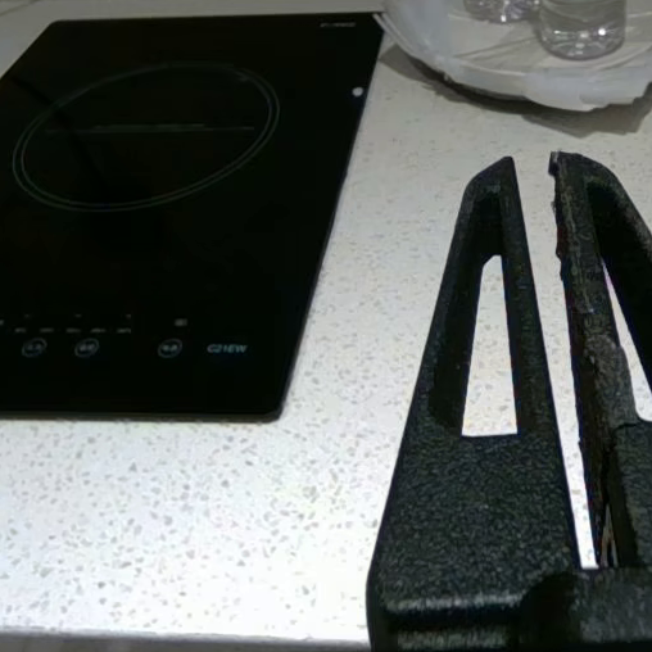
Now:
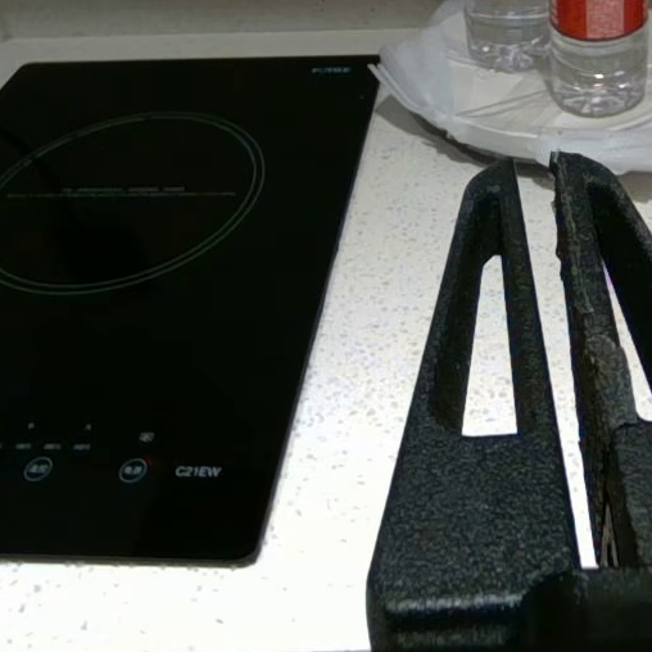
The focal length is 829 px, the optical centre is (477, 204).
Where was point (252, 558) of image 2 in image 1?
[276, 415]
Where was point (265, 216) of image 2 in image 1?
[280, 147]
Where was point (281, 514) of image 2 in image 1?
[301, 381]
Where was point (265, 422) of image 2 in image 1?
[284, 310]
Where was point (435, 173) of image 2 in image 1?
[434, 112]
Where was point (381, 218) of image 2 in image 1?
[385, 149]
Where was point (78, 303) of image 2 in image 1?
[115, 218]
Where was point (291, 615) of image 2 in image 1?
[311, 457]
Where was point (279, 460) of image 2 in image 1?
[297, 339]
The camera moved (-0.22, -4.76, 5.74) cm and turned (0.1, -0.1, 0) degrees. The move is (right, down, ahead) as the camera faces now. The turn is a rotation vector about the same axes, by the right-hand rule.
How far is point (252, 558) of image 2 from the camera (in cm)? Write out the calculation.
Match in image 1: (276, 415)
Lens distortion: small
Corrected for the turn = (276, 415) rotated by (-0.1, 0.1, 0) degrees = (277, 416)
Disparity in y = 416 - 558 = -142 px
Pixels from centre = 416 - 204 = 212 px
Depth = (focal length * move down - pixels from centre * move ahead) / disparity = (829 * (-4.76) - 212 * 5.74) / (-142) = (-3946.04 - 1216.88) / (-142) = -5162.92 / (-142) = 36.4 cm
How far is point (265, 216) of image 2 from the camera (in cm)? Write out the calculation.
Match in image 1: (280, 147)
Lens distortion: small
Corrected for the turn = (280, 147) rotated by (-0.1, 0.1, 0) degrees = (282, 148)
Disparity in y = 148 - 216 = -68 px
Pixels from centre = 148 - 204 = -56 px
Depth = (focal length * move down - pixels from centre * move ahead) / disparity = (829 * (-4.76) - (-56) * 5.74) / (-68) = (-3946.04 - (-321.44)) / (-68) = -3624.6 / (-68) = 53.3 cm
